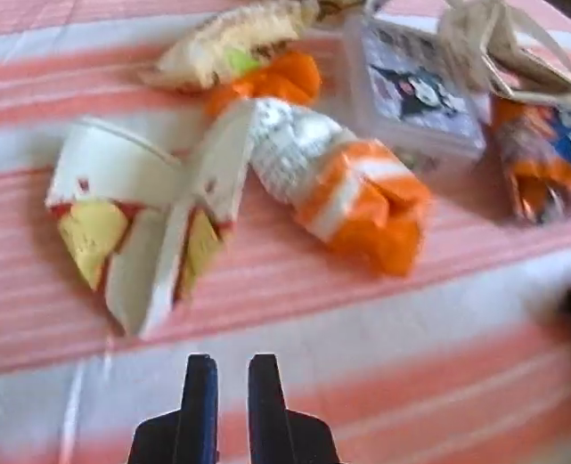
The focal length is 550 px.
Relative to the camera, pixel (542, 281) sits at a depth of 0.23 meters.
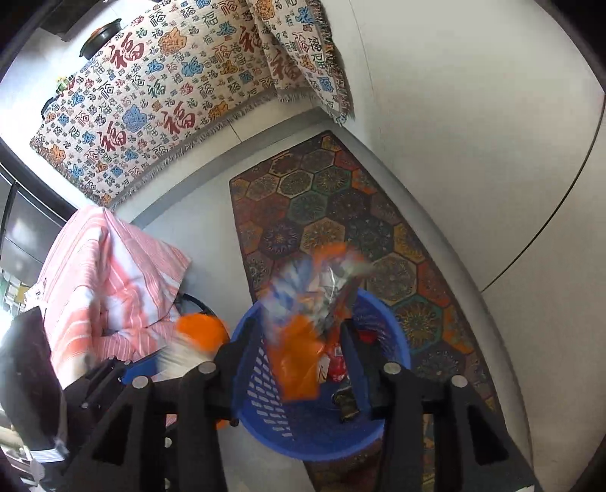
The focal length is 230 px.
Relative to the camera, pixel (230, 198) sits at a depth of 0.85 meters.
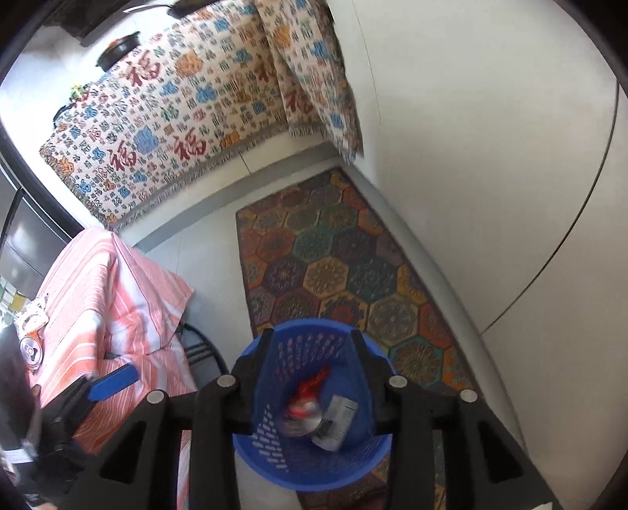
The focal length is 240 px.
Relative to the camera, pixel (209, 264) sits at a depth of 0.84 meters.
